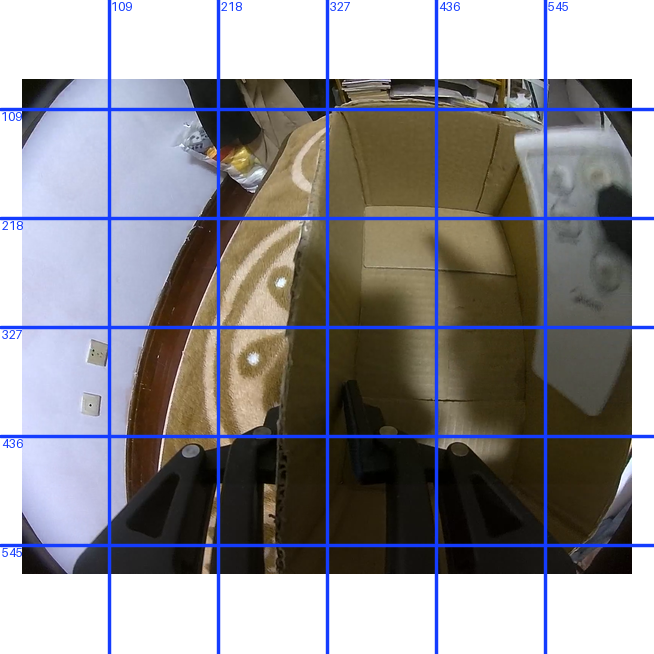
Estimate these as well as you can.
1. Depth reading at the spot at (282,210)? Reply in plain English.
The camera sees the spot at (282,210) at a depth of 10.1 inches.
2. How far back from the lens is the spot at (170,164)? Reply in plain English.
The spot at (170,164) lies at roughly 24.5 inches from the camera.
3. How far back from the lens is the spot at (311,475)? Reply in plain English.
The spot at (311,475) is at a depth of 3.2 inches.
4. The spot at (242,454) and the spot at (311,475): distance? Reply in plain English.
The distance separating the spot at (242,454) and the spot at (311,475) is roughly 1.4 inches.
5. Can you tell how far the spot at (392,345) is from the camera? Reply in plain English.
In this image, the depth of the spot at (392,345) is roughly 6.4 inches.
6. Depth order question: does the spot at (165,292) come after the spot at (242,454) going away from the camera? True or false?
true
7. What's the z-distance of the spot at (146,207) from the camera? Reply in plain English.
The distance between the camera and the spot at (146,207) comes out to 24.5 inches.
